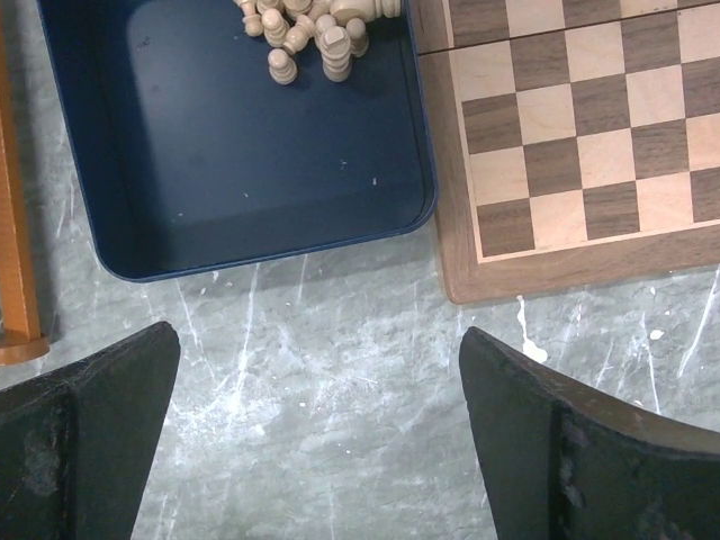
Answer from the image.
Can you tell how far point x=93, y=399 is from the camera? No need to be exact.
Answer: about 10 centimeters
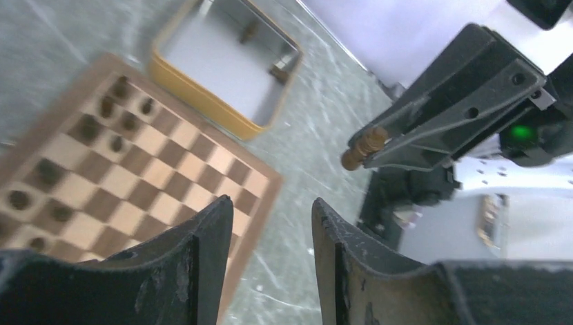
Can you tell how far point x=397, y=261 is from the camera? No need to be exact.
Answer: about 7 centimeters
